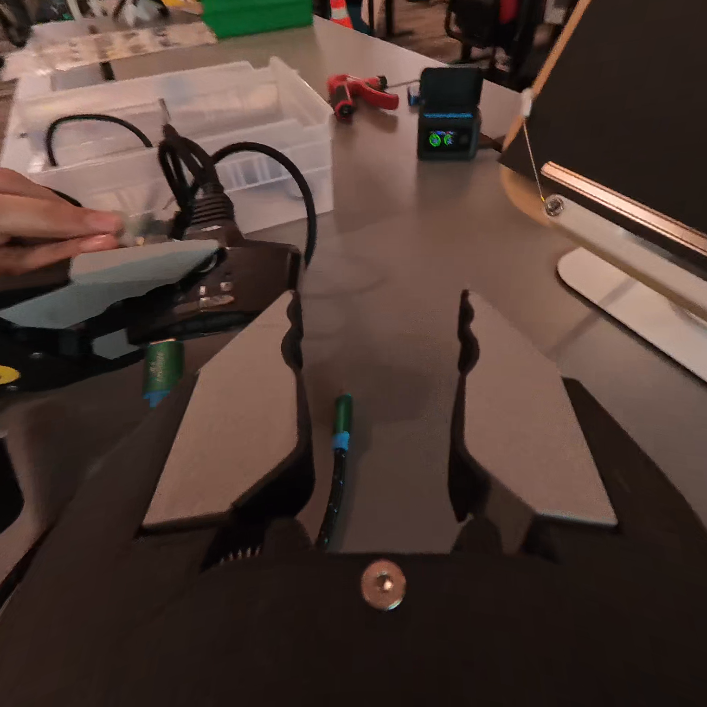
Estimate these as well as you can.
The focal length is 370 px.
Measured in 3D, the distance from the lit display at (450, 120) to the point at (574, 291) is 26 centimetres.
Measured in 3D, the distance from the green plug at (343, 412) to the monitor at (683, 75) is 26 centimetres.
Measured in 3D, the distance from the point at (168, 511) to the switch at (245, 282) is 14 centimetres.
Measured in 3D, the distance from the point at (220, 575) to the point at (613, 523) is 6 centimetres.
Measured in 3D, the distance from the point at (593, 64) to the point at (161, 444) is 29 centimetres.
